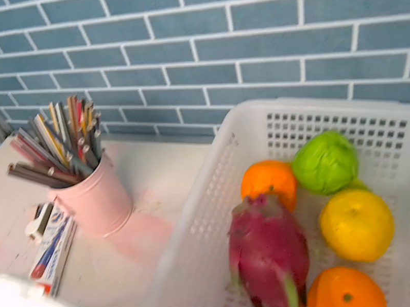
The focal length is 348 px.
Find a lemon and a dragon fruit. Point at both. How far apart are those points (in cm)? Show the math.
Lemon: at (357, 225), depth: about 36.9 cm
Dragon fruit: at (267, 260), depth: about 36.0 cm
Gap across the image: about 10.3 cm
Depth gap = 36.9 - 36.0 = 0.9 cm
Straight-line distance = sqrt(gap across the image^2 + depth gap^2) = sqrt(10.3^2 + 0.9^2) = 10.3 cm
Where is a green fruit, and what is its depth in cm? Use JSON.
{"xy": [326, 162], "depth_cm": 39.4}
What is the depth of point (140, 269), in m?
0.49
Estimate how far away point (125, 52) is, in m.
0.57
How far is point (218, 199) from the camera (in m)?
0.44
